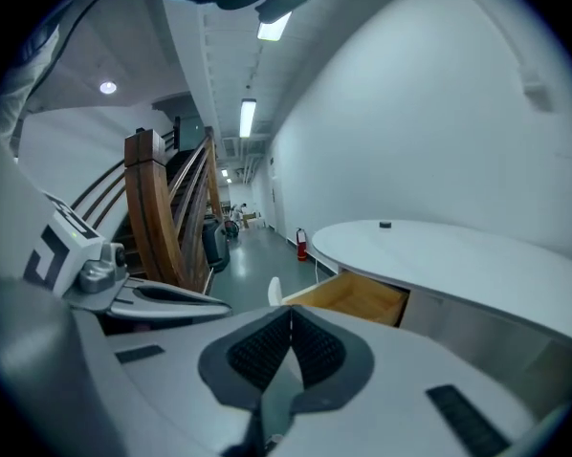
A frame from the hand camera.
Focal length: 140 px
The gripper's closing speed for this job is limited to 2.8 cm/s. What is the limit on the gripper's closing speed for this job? 2.8 cm/s
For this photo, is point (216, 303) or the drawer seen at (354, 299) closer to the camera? point (216, 303)
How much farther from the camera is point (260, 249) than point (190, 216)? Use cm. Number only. 156.9
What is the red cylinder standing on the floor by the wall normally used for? It is a fire extinguisher, normally used for putting out small fires.
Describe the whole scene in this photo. A wide-angle view looks down a long white corridor with a grey-green floor and bright ceiling lights. A wooden staircase with railings is on the left, and a white table with an open wooden drawer is on the right. Dark gripper fingers are in the foreground.
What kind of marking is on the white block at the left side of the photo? A black, blocky marker pattern
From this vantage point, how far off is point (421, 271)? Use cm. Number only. 20.0
